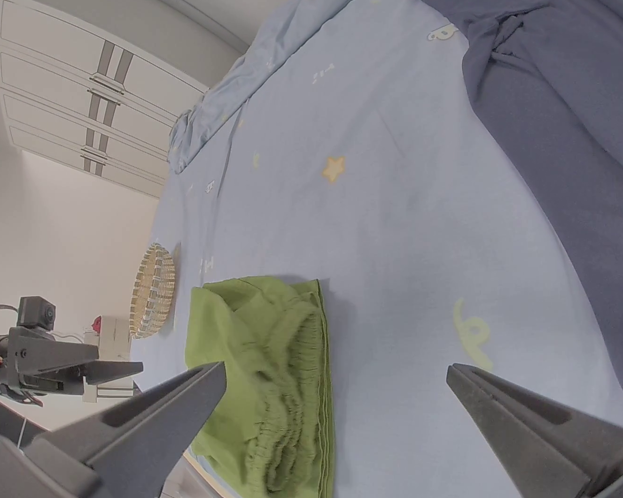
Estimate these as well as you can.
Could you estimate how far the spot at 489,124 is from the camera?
Somewhere near 16.2 centimeters.

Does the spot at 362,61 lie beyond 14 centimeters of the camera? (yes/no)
Yes

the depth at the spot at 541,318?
Maybe 11.1 centimeters.

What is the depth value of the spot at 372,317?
About 20.2 centimeters.

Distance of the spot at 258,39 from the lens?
Roughly 65.3 centimeters from the viewpoint.

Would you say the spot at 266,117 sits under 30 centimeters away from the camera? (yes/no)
No

